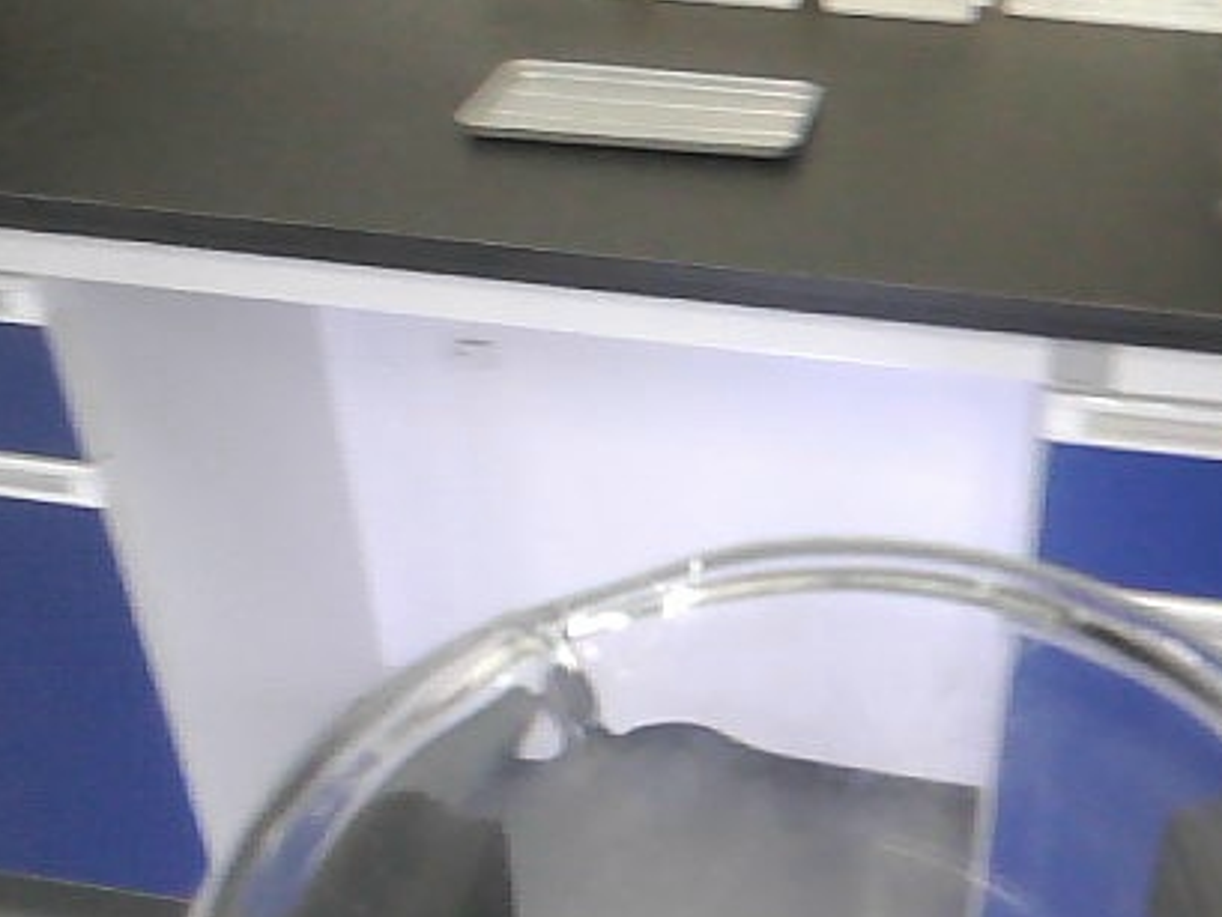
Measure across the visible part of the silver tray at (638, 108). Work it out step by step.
Actual span ≈ 25.0 cm
Opposite edges: (472, 96), (814, 122)
Span in pixels = √((814 − 472)² + (122 − 96)²) = 343 px
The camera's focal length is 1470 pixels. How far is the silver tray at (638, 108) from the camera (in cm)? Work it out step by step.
Depth = focal length × actual span ÷ span in pixels = 1470 × 25.0 ÷ 343 = 107.1 cm
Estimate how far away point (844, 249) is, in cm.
89.7
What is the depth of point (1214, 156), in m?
1.039
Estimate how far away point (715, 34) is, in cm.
124.5
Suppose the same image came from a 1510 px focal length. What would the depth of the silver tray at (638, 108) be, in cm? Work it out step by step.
Depth = focal length × actual span ÷ span in pixels = 1510 × 25.0 ÷ 343 = 110.1 cm
